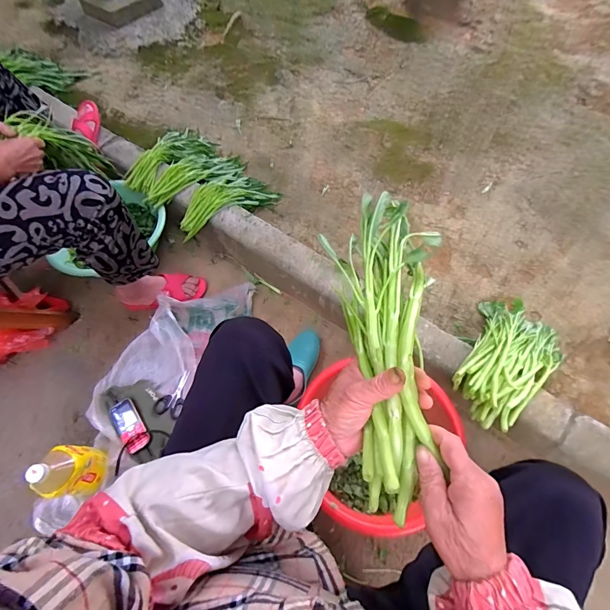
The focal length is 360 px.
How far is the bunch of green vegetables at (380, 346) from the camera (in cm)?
37.8
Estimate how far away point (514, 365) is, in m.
0.792
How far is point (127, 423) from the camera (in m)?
0.813
